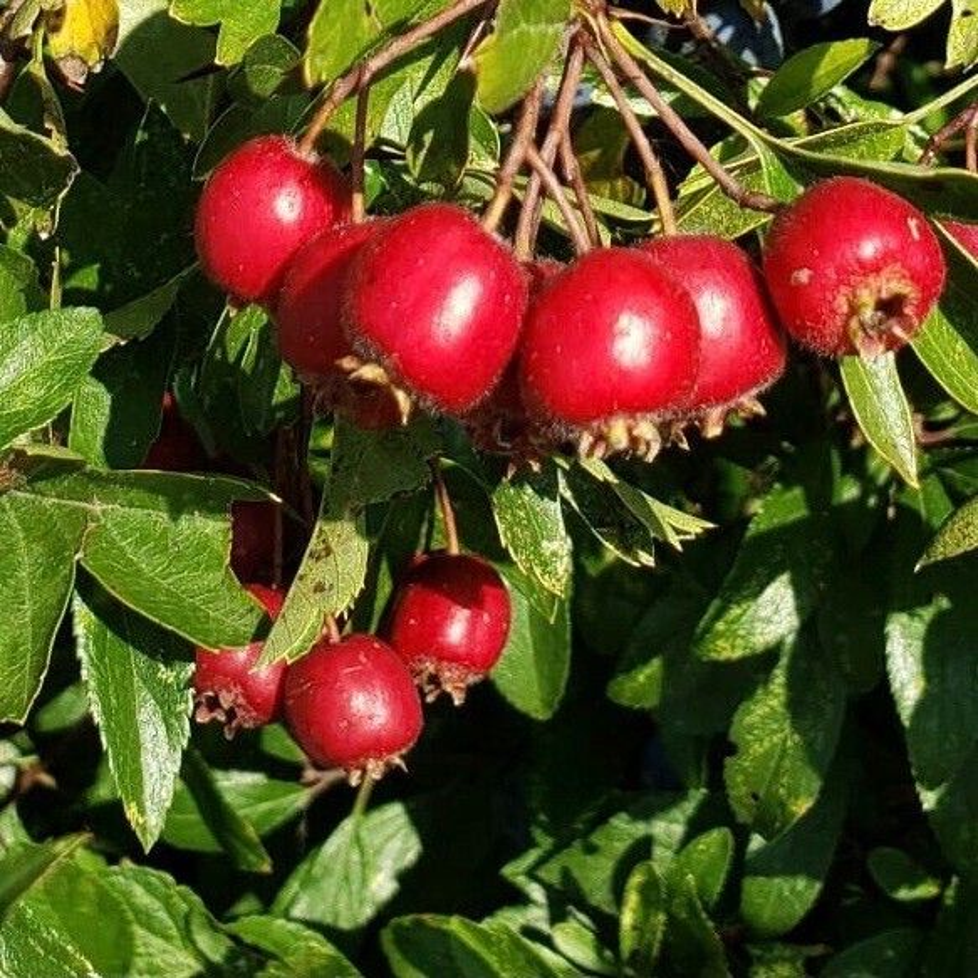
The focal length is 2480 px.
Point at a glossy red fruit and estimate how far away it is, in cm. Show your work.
Position in the image: (436, 306)
Edges: (413, 208), (463, 411)
Apparent size = sqrt((463 - 413)^2 + (411 - 208)^2) = 209 px
Actual size: about 1.5 cm
Distance = focal length * actual size / apparent size = 2480 * 1.5 / 209 = 17.8 cm
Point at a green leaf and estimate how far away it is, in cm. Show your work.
Position in the image: (135, 703)
Edges: (101, 589), (155, 841)
Apparent size = sqrt((155 - 101)^2 + (841 - 589)^2) = 258 px
Actual size: about 2.3 cm
Distance = focal length * actual size / apparent size = 2480 * 2.3 / 258 = 22.1 cm
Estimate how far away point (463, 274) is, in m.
0.17
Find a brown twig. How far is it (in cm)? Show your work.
Position in the image: (549, 150)
Edges: (519, 257), (576, 37)
Apparent size = sqrt((576 - 519)^2 + (257 - 37)^2) = 227 px
Actual size: about 1.7 cm
Distance = focal length * actual size / apparent size = 2480 * 1.7 / 227 = 18.6 cm
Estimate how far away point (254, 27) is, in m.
0.20
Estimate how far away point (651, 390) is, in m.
0.17
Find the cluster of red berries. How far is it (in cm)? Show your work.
Position in the image: (554, 312)
Edges: (212, 277), (921, 317)
Apparent size = sqrt((921 - 212)^2 + (317 - 277)^2) = 710 px
Actual size: about 5.1 cm
Distance = focal length * actual size / apparent size = 2480 * 5.1 / 710 = 17.8 cm
